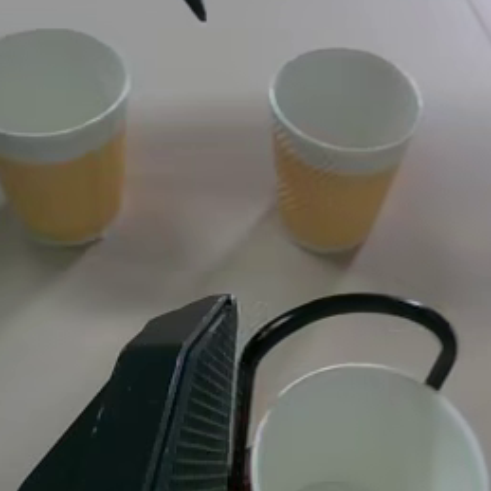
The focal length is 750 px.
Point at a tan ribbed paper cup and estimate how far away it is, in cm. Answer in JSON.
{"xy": [44, 93], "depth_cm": 35.4}
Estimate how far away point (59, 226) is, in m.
0.366
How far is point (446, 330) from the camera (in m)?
0.236
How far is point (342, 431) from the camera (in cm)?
27.7
